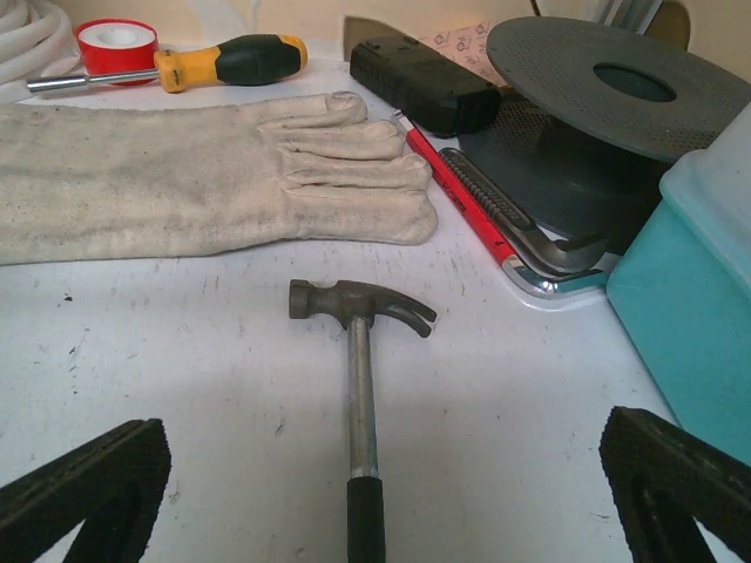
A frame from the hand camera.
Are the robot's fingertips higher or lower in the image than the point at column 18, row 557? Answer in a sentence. The robot's fingertips are higher in the image.
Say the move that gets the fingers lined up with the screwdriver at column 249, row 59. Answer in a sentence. The offset is 9.3 centimeters to the left and 6.7 centimeters up.
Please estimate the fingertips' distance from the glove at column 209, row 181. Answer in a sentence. The fingertips are 17.3 centimeters from the glove at column 209, row 181.
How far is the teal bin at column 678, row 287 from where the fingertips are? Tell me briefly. roughly 16.7 centimeters
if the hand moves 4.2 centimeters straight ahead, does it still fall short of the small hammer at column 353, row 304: Yes
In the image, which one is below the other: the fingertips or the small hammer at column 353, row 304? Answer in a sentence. In the image, the fingertips are below the small hammer at column 353, row 304.
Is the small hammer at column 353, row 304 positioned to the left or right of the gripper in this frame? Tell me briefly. Going by the photo, left.
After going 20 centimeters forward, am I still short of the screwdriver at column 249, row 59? Yes
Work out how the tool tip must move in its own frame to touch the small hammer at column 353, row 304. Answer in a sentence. It's 1.1 centimeters to the left, 2.6 centimeters down and 10.2 centimeters forward in the gripper's frame.
